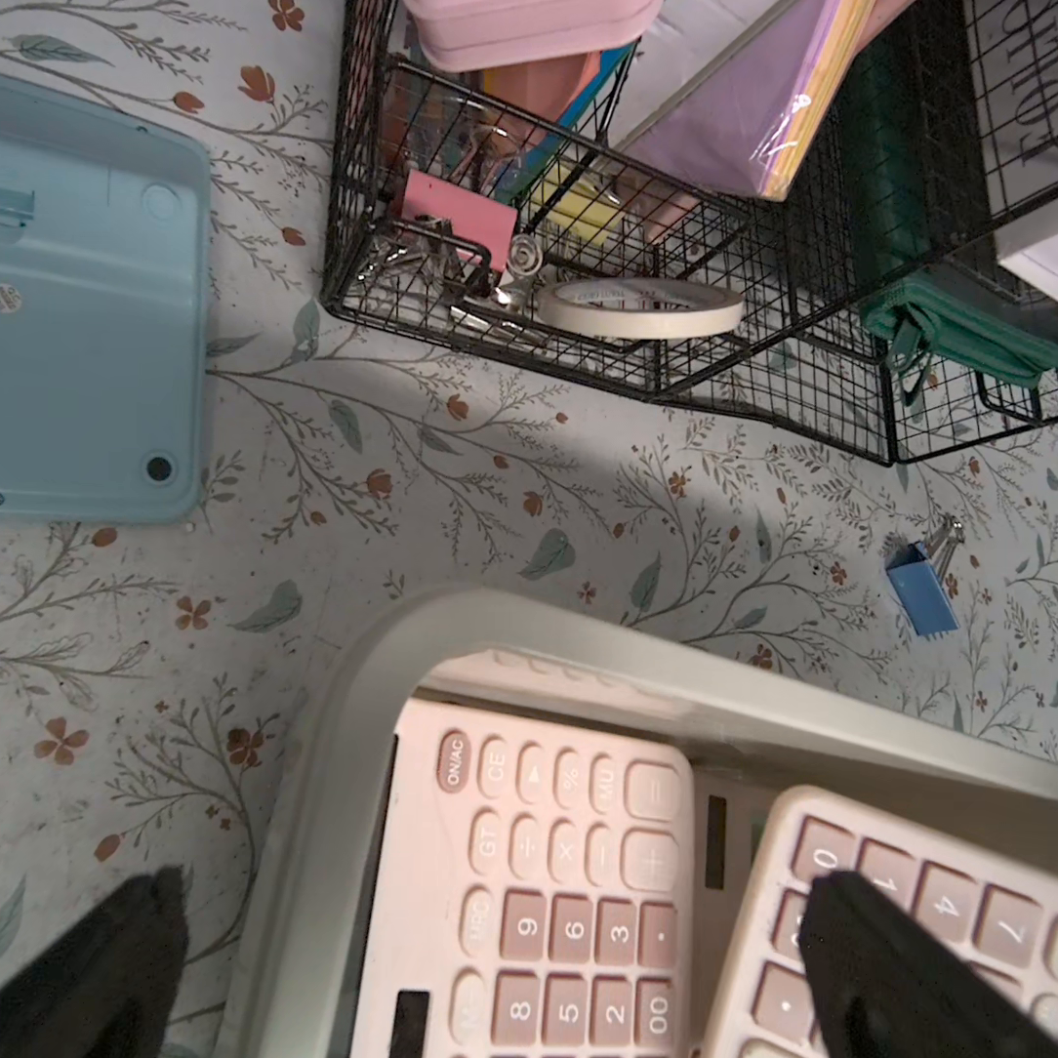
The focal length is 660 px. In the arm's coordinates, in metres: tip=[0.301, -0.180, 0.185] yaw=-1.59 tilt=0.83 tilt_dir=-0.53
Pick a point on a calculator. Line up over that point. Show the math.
Calculator: at (520, 1004)
Spot straight below the gripper: (266, 782)
Error right in the image ≈ 0.063 m
Error up in the image ≈ -0.055 m
Image right, in the arm's axes = (cos(yaw), sin(yaw)) = (cos(-1.59), sin(-1.59)) = (-0.019, -1.000)
Image up, in the arm's axes = (-sin(yaw), cos(yaw)) = (1.000, -0.019)
Move = error right × image right + error up × image up = 0.063 × (-0.019, -1.000) + (-0.055) × (1.000, -0.019) = (-0.056, -0.062) m
Goal = tip + move = (0.301, -0.180) + (-0.056, -0.062) = (0.245, -0.242) m
Length of the move = √((-0.056)² + (-0.062)²) = 0.084 m
Lined up already (within 0.02 m)? 0.084 ≥ 0.02, so no
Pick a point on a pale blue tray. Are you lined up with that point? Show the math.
Pale blue tray: at (13, 199)
Spot straight below the gripper: (266, 782)
Error right in the image ≈ -0.094 m
Error up in the image ≈ 0.170 m
Image right, in the arm's axes = (cos(yaw), sin(yaw)) = (cos(-1.59), sin(-1.59)) = (-0.019, -1.000)
Image up, in the arm's axes = (-sin(yaw), cos(yaw)) = (1.000, -0.019)
Move = error right × image right + error up × image up = -0.094 × (-0.019, -1.000) + 0.170 × (1.000, -0.019) = (0.172, 0.091) m
Goal = tip + move = (0.301, -0.180) + (0.172, 0.091) = (0.473, -0.089) m
Length of the move = √(0.172² + 0.091²) = 0.195 m
Lined up (within 0.02 m)? 0.195 ≥ 0.02, so no
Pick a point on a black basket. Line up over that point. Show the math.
Black basket: at (800, 374)
Spot straight below the gripper: (266, 782)
Error right in the image ≈ 0.316 m
Error up in the image ≈ 0.217 m
Image right, in the arm's axes = (cos(yaw), sin(yaw)) = (cos(-1.59), sin(-1.59)) = (-0.019, -1.000)
Image up, in the arm's axes = (-sin(yaw), cos(yaw)) = (1.000, -0.019)
Move = error right × image right + error up × image up = 0.316 × (-0.019, -1.000) + 0.217 × (1.000, -0.019) = (0.211, -0.320) m
Goal = tip + move = (0.301, -0.180) + (0.211, -0.320) = (0.512, -0.500) m
Length of the move = √(0.211² + (-0.320)²) = 0.383 m
Lined up already (within 0.02 m)? 0.383 ≥ 0.02, so no
